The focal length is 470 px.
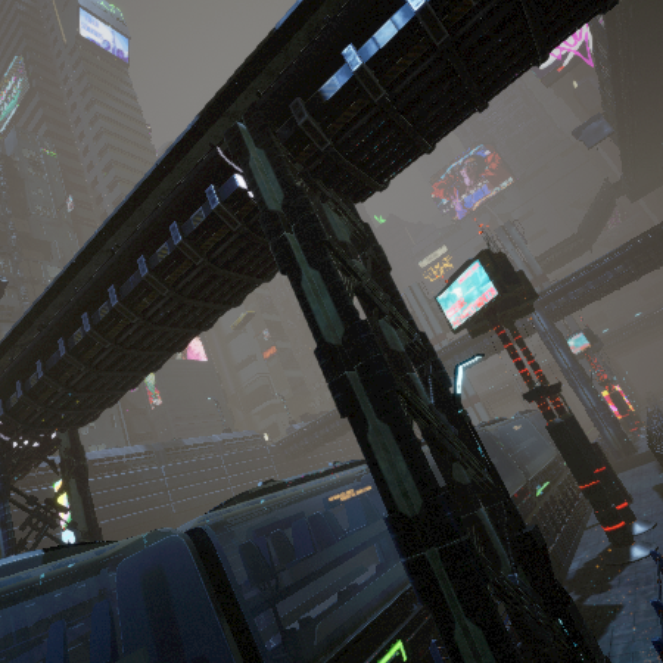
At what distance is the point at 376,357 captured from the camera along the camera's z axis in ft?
25.5

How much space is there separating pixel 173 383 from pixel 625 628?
5179cm

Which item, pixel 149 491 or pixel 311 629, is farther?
pixel 149 491

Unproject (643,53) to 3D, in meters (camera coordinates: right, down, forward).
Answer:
(21.34, -19.07, 32.57)

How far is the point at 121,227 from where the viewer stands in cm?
1153

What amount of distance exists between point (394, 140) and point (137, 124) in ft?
248

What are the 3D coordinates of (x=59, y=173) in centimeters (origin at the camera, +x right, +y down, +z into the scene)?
(-3654, -2129, 6254)

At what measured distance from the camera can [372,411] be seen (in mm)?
7944

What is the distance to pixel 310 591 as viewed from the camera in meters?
17.1

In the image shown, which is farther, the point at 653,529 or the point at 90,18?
the point at 90,18

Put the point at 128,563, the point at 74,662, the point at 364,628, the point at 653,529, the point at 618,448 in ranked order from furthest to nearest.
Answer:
the point at 618,448 > the point at 74,662 > the point at 653,529 > the point at 364,628 > the point at 128,563

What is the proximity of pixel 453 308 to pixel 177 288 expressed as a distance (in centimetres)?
923

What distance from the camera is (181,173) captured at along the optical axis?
1079 cm

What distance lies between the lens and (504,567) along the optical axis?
884 centimetres

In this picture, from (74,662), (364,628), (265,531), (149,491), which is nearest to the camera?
(364,628)

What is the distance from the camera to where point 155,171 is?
410 inches

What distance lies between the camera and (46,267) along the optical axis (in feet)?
169

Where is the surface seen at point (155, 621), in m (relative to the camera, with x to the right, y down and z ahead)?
(-2.74, 4.49, 7.30)

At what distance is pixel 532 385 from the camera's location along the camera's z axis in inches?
580

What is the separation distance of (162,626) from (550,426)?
38.2 ft

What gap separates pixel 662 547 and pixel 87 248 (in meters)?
16.8

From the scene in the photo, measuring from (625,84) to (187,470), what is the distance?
1754 inches

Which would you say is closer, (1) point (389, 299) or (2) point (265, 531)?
(1) point (389, 299)
